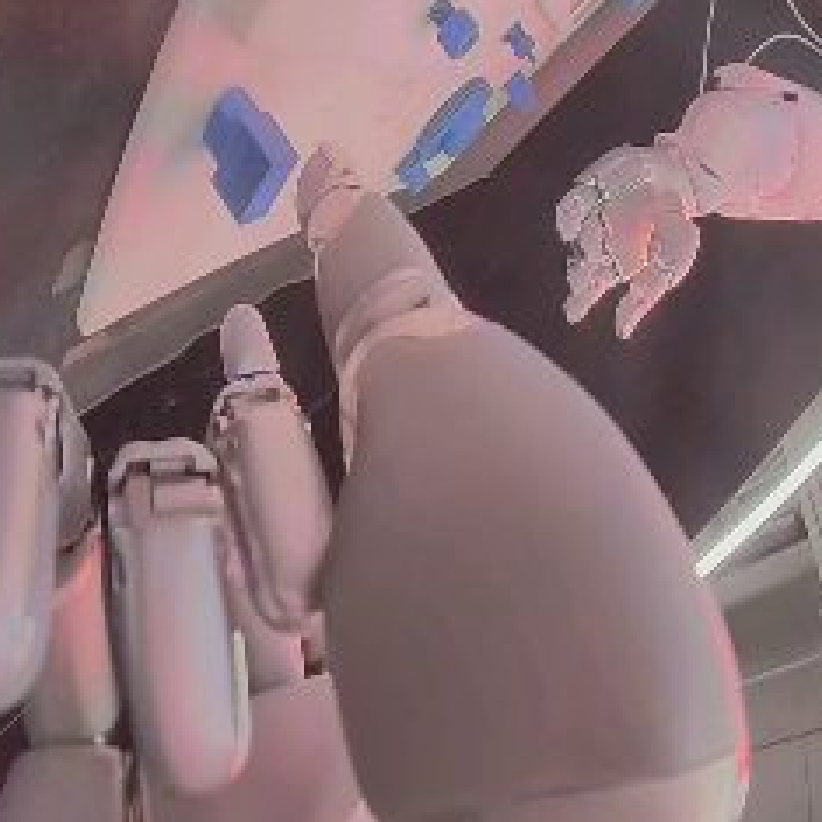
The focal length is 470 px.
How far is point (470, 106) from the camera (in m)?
0.28
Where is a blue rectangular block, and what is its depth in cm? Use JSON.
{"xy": [250, 148], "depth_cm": 11.1}
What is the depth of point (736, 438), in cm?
116.0
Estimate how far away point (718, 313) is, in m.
1.09
